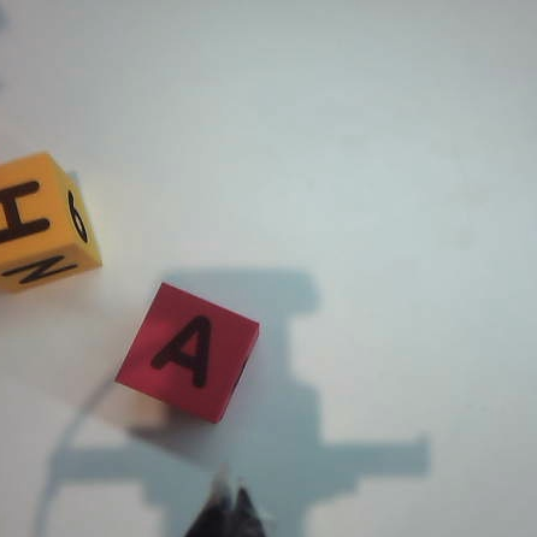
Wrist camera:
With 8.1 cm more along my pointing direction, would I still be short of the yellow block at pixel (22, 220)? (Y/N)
Y
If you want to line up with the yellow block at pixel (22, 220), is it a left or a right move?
Left
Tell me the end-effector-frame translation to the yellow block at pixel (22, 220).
12.0 cm left, 2.9 cm down, 17.7 cm forward
